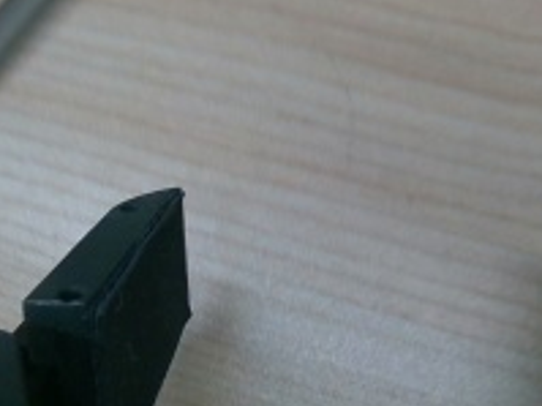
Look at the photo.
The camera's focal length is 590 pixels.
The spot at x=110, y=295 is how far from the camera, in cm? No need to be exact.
Its depth is about 7 centimeters.
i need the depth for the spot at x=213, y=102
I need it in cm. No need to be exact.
Roughly 14 centimeters.
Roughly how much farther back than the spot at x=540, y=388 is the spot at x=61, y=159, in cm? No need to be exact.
About 3 centimeters.
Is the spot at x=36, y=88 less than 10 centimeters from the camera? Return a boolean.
false
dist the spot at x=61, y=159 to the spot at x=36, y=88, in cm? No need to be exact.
2 centimeters
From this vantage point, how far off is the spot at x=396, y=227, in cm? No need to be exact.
The spot at x=396, y=227 sits about 12 centimeters away.
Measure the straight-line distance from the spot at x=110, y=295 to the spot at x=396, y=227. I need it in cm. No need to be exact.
I'd say 7 centimeters.
